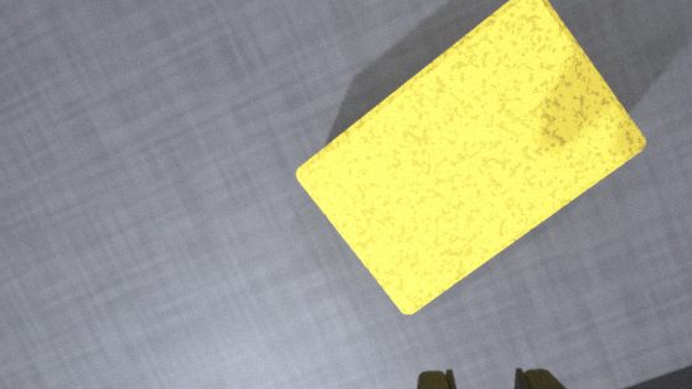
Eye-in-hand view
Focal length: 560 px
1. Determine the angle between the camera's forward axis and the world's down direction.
10°
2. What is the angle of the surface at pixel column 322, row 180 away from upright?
90°
